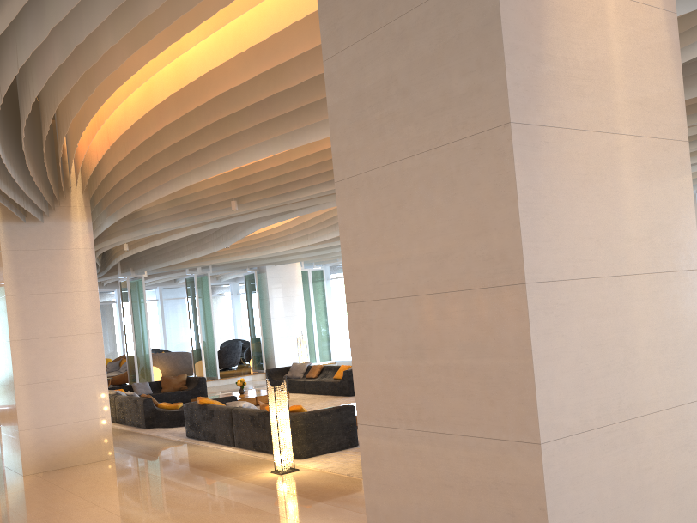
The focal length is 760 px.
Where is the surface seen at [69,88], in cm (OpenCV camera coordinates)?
(-217, -134, 620)

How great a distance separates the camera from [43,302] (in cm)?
1111

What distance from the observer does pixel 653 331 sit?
3.35m

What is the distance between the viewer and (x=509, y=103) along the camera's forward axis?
9.69 feet

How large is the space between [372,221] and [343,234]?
0.26m

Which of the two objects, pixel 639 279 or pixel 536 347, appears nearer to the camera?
pixel 536 347

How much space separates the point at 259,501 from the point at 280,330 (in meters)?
16.4

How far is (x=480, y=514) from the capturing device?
10.4 feet

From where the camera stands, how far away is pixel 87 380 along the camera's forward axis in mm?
11309

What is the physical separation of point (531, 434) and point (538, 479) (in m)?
0.18

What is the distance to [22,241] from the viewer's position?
11057mm

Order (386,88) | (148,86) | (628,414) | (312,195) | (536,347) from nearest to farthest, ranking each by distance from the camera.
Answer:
1. (536,347)
2. (628,414)
3. (386,88)
4. (148,86)
5. (312,195)

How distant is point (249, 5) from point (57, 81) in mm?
2000

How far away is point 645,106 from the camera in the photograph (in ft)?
11.4

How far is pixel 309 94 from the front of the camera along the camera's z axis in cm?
675

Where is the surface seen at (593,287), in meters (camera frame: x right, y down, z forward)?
(1.03, 0.11, 3.14)

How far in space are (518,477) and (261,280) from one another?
21586mm

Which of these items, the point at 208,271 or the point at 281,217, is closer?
the point at 281,217

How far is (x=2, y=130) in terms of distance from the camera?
7.82m

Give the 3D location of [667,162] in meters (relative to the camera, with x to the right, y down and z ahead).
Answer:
(1.50, -0.47, 3.53)

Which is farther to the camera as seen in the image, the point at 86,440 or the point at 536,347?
the point at 86,440

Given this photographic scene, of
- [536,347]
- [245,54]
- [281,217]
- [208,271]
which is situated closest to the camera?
[536,347]

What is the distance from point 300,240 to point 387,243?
47.8 ft
